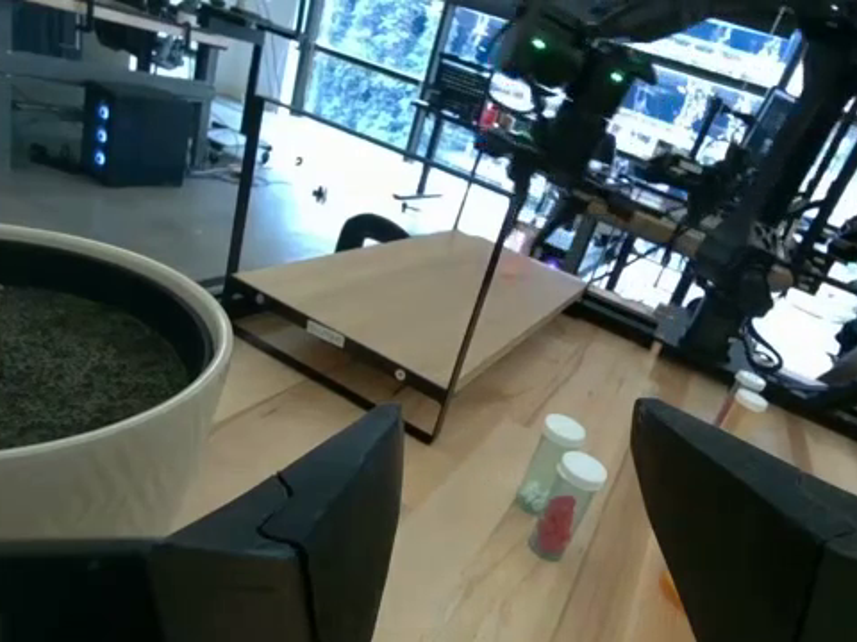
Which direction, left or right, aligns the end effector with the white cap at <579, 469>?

right

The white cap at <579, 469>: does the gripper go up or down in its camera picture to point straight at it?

down

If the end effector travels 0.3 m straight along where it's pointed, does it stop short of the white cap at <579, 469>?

no

